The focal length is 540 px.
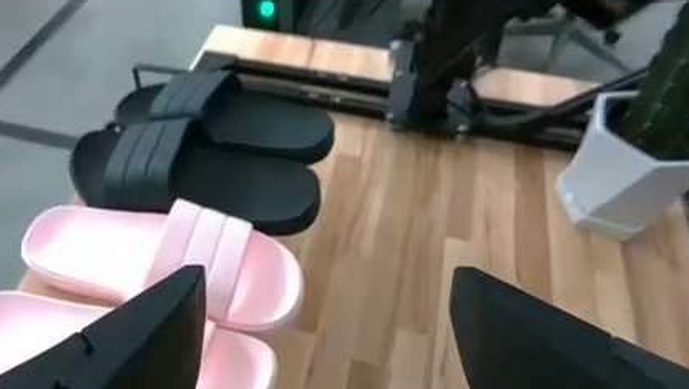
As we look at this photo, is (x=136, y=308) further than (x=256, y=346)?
No

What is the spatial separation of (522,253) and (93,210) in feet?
1.715

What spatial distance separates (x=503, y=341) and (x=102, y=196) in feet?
1.582

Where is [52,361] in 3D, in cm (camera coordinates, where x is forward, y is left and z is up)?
(6.4, 3.7, -2.1)

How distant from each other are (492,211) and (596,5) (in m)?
0.491

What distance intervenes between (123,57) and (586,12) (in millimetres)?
2402

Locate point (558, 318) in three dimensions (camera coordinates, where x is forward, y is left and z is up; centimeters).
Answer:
(8.4, -3.2, -1.9)

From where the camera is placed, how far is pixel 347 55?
0.968 m

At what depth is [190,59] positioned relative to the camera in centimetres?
238.3

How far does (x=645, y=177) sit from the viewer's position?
650 millimetres

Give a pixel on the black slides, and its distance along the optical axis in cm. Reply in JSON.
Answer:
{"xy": [200, 162], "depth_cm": 53.3}

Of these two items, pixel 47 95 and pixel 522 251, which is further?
pixel 47 95

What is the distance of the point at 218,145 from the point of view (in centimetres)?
54.9

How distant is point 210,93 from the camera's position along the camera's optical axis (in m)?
0.550

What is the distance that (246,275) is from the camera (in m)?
0.454

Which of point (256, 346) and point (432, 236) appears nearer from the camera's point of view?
point (256, 346)

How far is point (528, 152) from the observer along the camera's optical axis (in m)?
0.852

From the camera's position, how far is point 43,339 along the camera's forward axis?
1.287 feet
